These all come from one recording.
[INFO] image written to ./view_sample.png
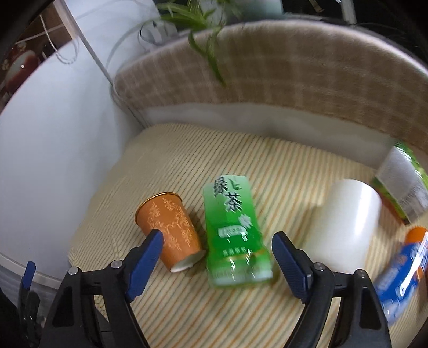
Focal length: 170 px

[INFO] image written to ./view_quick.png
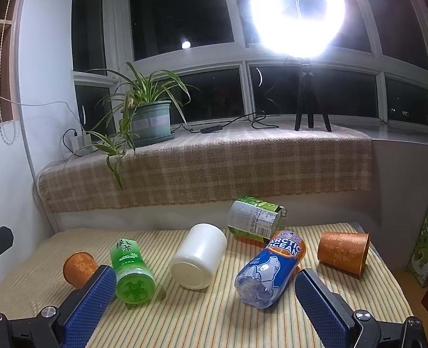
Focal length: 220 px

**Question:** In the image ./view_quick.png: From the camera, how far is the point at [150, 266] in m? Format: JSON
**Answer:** {"value_m": 0.377}

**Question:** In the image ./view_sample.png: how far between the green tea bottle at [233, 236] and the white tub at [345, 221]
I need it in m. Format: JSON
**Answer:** {"value_m": 0.105}

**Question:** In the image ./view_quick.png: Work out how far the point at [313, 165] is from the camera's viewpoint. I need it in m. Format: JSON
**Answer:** {"value_m": 0.442}

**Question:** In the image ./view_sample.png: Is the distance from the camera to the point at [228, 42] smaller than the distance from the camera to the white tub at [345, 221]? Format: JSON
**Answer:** {"value": false}

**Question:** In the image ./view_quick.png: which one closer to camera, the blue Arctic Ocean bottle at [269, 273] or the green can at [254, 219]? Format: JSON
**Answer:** {"value": "blue Arctic Ocean bottle"}

